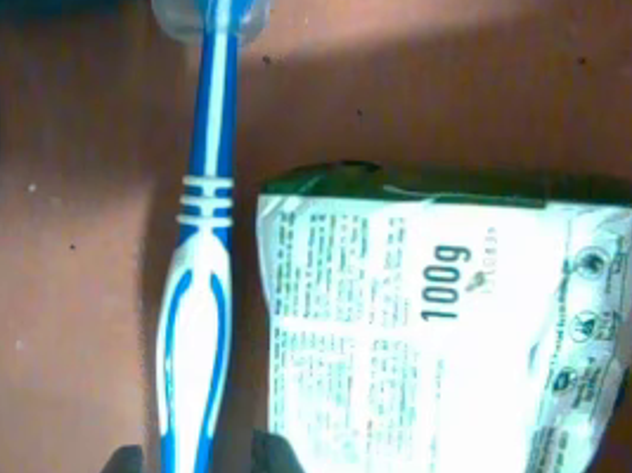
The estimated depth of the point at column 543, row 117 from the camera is 5.5 inches.
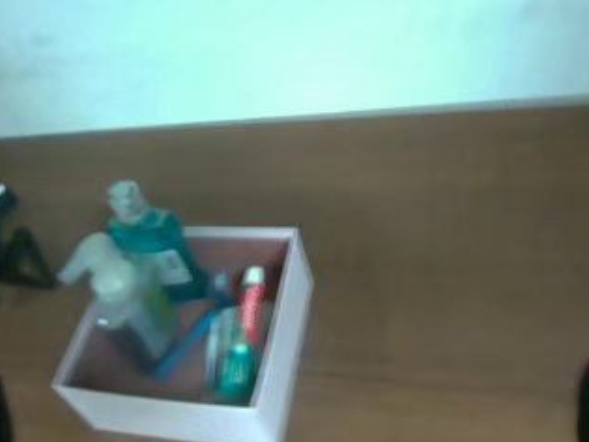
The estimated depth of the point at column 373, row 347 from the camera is 24.1 inches.
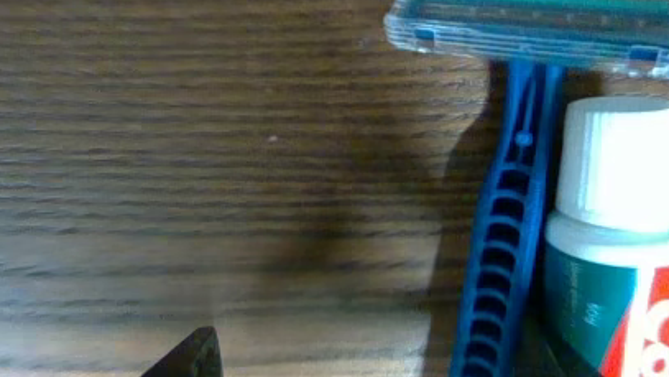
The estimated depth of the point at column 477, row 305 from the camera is 3.7 inches.
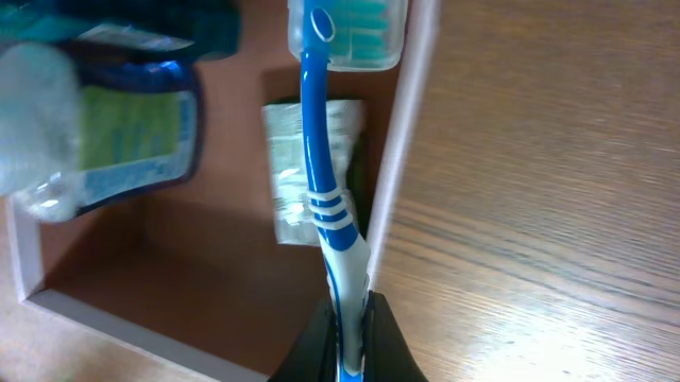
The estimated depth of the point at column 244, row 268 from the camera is 10.2 inches.
